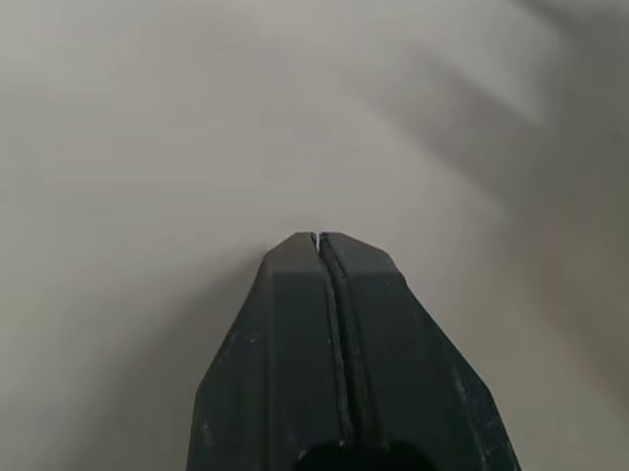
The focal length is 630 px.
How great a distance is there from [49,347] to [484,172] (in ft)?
0.287

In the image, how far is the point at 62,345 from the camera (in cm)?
8.3

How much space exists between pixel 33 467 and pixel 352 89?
88mm

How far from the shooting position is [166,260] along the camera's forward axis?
9.4 centimetres

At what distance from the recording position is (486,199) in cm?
12.3

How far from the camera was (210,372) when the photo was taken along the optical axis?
6.6 centimetres

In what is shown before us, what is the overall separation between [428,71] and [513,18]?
0.130 ft

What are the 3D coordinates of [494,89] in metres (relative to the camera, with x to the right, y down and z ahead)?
(0.040, -0.033, 0.142)

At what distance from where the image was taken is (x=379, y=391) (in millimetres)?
63

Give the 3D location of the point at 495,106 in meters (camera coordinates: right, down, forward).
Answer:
(0.039, -0.029, 0.139)

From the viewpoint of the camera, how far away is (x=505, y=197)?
0.411 ft

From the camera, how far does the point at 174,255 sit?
0.095 metres

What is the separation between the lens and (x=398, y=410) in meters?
0.062

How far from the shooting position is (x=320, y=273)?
77 mm

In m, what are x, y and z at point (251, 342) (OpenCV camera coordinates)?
(-0.007, 0.012, 0.068)
